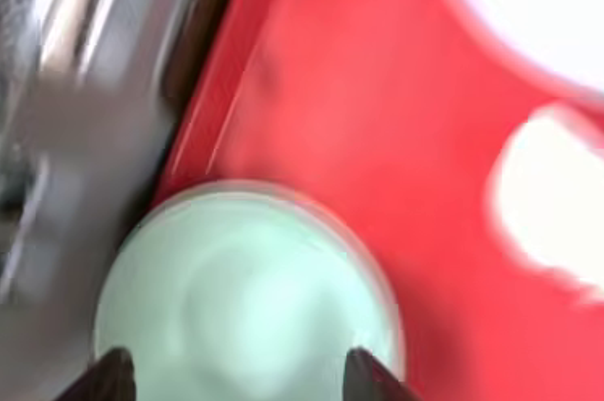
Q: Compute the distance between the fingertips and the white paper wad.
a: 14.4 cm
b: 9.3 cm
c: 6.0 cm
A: a
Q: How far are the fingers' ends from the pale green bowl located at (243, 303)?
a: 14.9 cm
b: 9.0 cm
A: a
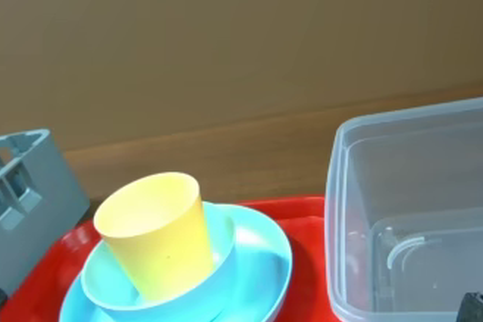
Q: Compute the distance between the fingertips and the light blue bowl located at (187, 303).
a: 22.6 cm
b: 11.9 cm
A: a
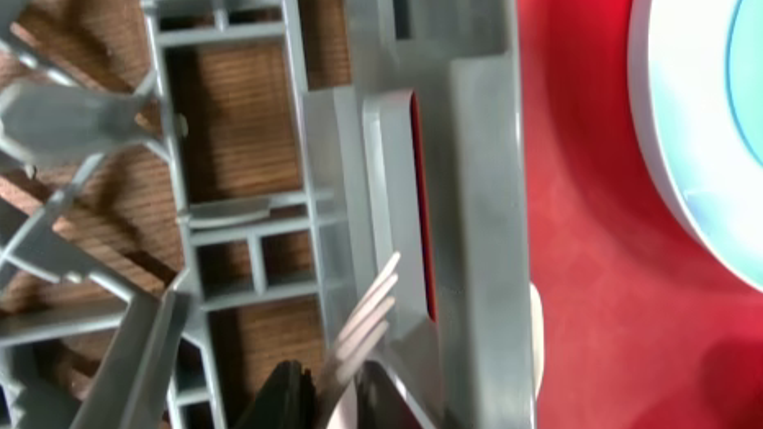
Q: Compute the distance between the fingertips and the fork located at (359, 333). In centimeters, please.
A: 1.1 cm
